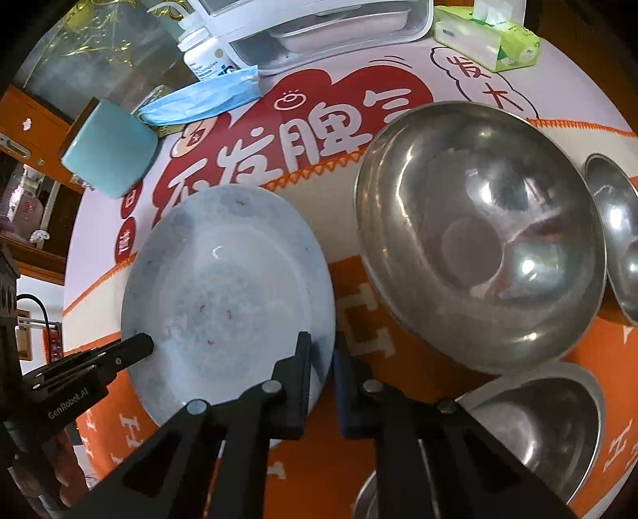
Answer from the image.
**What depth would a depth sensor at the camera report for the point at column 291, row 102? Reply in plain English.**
About 0.197 metres from the camera.

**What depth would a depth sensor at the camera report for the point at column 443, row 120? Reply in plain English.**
About 0.081 metres from the camera.

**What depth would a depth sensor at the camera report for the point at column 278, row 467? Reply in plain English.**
About 0.129 metres from the camera.

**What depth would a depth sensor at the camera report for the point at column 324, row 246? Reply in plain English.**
About 0.154 metres from the camera.

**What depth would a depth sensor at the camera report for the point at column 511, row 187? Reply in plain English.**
About 0.084 metres from the camera.

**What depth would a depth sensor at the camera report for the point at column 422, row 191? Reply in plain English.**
About 0.092 metres from the camera.

